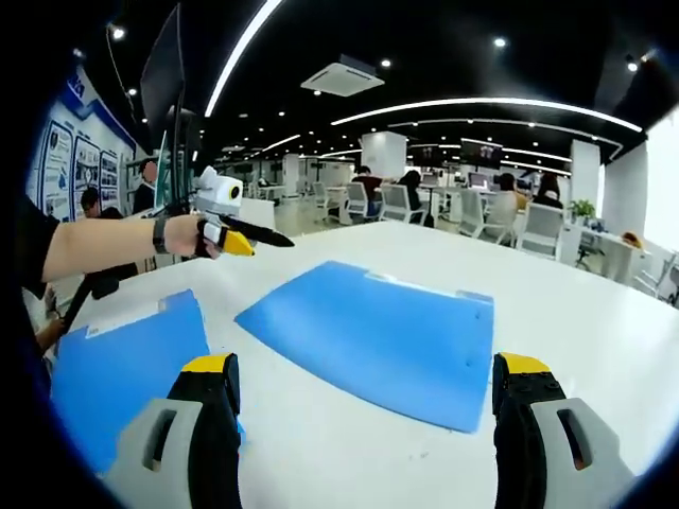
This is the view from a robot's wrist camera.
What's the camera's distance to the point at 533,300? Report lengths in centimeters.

approx. 33.3 centimeters

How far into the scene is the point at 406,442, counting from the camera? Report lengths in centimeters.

approx. 13.2 centimeters

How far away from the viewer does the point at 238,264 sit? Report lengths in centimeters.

approx. 47.3 centimeters

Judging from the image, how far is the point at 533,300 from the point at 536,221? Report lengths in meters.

approx. 2.017 meters

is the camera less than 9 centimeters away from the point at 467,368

no

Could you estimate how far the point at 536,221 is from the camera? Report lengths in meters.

approx. 1.716 meters

